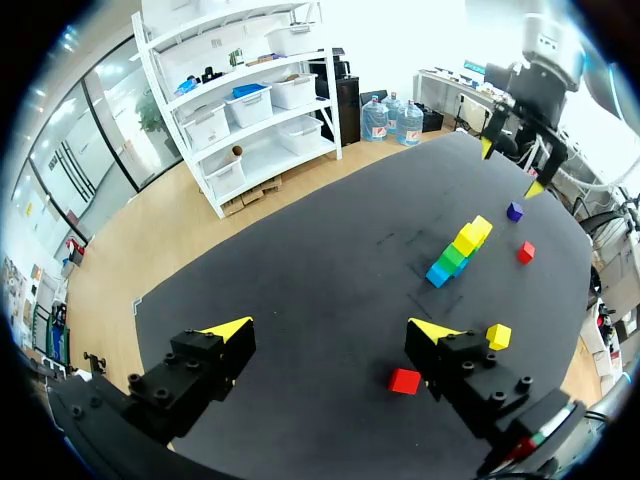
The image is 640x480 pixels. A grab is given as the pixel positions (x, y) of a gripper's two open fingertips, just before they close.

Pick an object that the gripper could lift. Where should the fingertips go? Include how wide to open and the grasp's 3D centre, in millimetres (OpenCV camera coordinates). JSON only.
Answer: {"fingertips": [[450, 235], [476, 260]], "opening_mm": 55, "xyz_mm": [196, 5, 264]}

